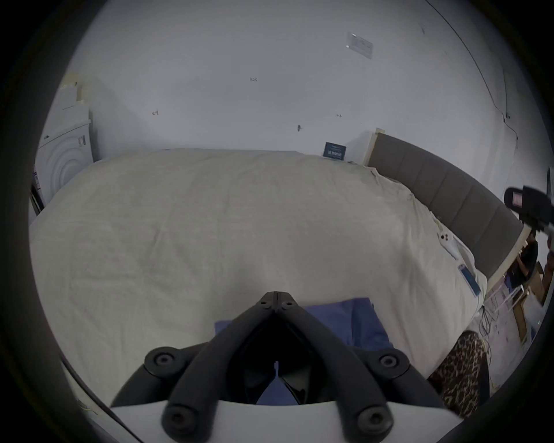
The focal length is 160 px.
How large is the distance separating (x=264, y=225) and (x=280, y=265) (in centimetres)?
11.1

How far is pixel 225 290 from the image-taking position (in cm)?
23.2

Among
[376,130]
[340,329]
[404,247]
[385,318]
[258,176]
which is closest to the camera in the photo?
[340,329]

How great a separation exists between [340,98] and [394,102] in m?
0.535

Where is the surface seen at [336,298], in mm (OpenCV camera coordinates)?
(101, 133, 251)

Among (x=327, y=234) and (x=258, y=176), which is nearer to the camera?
(x=327, y=234)

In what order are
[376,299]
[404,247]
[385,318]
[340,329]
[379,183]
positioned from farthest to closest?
[379,183] → [404,247] → [376,299] → [385,318] → [340,329]

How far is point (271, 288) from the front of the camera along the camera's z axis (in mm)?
251

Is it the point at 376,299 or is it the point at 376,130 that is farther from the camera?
the point at 376,130

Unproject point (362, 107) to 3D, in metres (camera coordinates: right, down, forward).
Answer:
(0.630, -0.847, 0.909)

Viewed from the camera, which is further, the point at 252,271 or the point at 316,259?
the point at 316,259

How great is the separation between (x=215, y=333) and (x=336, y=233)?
339mm

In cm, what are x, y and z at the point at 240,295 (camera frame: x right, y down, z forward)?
(-5.7, 11.3, 23.2)

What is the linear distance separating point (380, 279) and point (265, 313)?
1.049 ft

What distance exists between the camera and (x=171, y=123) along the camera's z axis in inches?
31.46

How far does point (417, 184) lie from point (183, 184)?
1.092m

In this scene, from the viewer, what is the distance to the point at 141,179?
45.5 centimetres

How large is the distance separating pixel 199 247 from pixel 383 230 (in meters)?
0.492

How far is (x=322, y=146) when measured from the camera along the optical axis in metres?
1.076

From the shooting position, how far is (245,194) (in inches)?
18.18

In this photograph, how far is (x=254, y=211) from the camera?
40.6 centimetres

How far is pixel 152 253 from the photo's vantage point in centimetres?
24.8

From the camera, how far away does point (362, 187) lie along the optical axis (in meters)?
0.670
